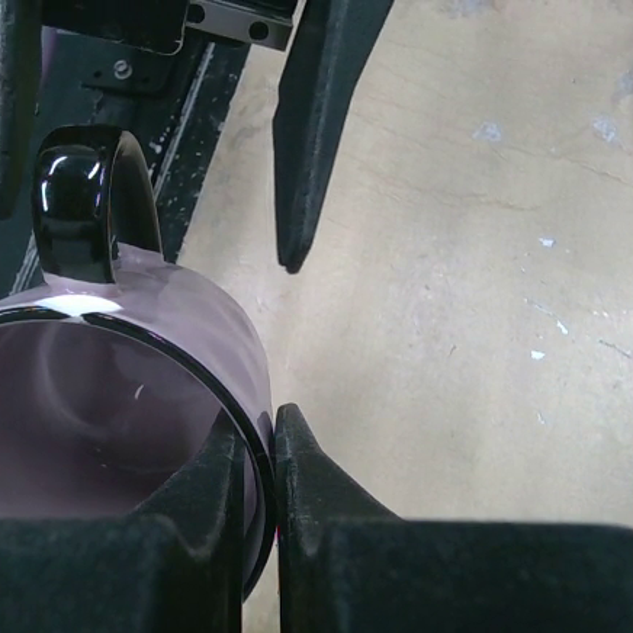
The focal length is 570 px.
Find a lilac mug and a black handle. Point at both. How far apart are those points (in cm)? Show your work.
Lilac mug: at (61, 399), depth ≈ 16.5 cm
Black handle: at (90, 195), depth ≈ 11.0 cm
Gap across the image ≈ 5.1 cm
Depth gap = 16.5 - 11.0 = 5.5 cm
Total distance = sqrt(gap across the image^2 + depth gap^2) = sqrt(5.1^2 + 5.5^2) = 7.5 cm
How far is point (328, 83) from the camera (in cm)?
12.6
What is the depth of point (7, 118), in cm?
11.4
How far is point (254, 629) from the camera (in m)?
0.305
